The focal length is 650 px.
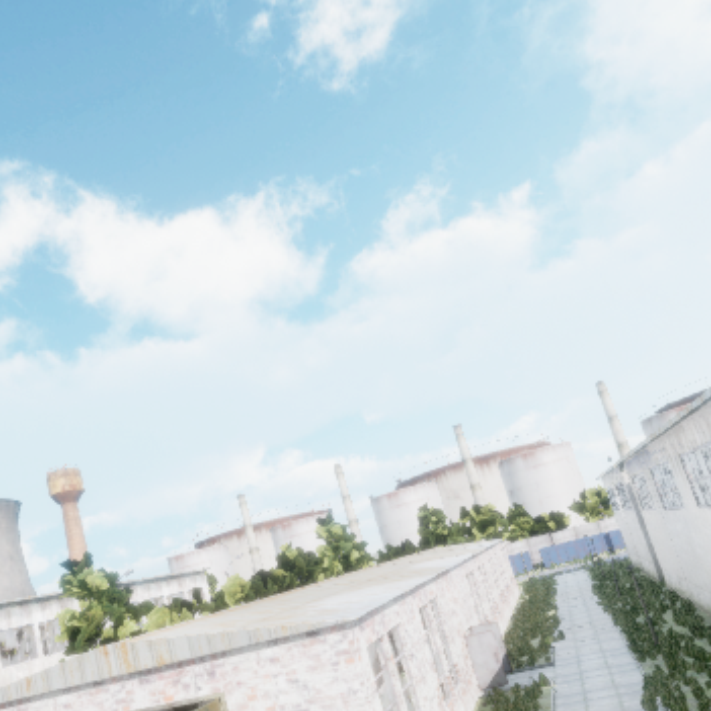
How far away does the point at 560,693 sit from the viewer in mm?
22035

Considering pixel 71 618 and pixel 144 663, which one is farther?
pixel 71 618

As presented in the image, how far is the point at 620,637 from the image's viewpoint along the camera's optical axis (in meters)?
28.9

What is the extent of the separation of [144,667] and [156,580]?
2074 inches

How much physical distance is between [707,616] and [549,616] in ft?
34.1

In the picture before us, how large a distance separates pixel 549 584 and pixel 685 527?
30.6 metres

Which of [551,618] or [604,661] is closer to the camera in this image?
[604,661]

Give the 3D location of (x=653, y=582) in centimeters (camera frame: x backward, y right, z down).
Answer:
(-4203, 1916, 1512)

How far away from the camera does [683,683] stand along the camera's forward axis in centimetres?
1954

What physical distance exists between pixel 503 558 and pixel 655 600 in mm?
18465

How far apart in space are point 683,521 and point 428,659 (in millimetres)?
15062

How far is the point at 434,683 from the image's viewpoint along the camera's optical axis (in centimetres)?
1859

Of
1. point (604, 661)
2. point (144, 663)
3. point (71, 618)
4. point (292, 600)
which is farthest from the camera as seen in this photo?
point (71, 618)

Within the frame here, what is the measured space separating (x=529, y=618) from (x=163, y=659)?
30.5m

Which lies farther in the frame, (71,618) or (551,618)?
(551,618)

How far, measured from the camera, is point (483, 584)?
36.0 m

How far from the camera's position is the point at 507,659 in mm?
26890

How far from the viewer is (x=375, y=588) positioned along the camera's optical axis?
20.8 m

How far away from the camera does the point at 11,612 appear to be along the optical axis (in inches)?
1733

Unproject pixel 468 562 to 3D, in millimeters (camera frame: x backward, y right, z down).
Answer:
(-33696, 5909, 11230)

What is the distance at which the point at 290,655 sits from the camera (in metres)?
13.8

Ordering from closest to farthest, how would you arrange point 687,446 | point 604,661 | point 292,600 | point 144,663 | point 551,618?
point 144,663
point 292,600
point 687,446
point 604,661
point 551,618

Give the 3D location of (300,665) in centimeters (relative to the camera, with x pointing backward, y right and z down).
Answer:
(-1366, -125, 705)
